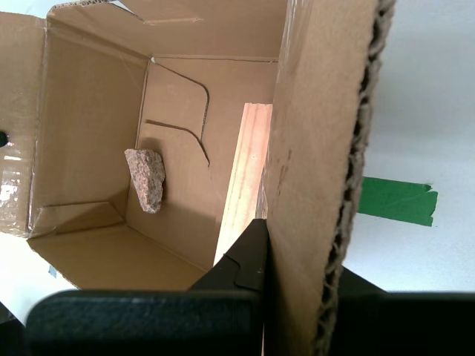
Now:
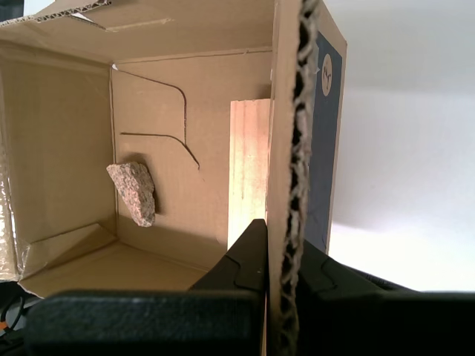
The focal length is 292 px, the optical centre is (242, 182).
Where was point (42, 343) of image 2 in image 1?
on the gripper
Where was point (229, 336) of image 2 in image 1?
on the gripper
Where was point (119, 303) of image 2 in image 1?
on the gripper
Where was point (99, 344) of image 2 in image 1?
on the gripper
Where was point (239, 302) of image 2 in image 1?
on the gripper
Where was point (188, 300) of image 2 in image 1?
on the gripper
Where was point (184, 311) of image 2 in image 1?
on the gripper
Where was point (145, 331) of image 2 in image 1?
on the gripper
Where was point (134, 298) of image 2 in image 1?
on the gripper
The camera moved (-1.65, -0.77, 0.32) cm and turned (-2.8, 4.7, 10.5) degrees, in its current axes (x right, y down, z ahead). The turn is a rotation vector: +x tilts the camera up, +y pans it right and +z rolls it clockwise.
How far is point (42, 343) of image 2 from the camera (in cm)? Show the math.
Match in image 1: it moves with the camera, so can't triangulate
Depth ≈ 3.7 cm
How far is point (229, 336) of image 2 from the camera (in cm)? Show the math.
Match in image 1: it moves with the camera, so can't triangulate
Depth ≈ 3.7 cm
